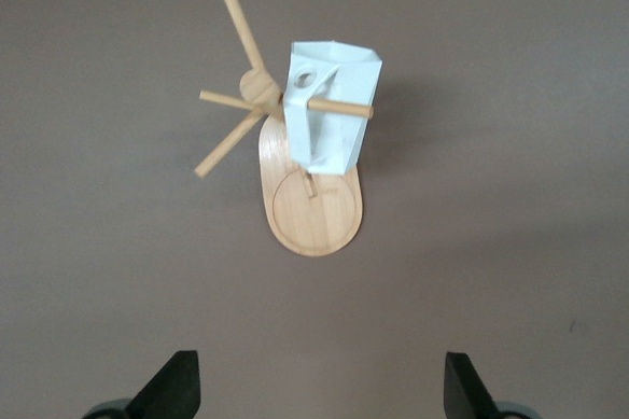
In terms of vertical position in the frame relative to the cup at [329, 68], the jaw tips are further down.
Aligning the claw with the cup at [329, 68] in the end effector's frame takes 0.005 meters left and 0.168 meters up.
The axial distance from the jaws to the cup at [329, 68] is 0.186 meters.
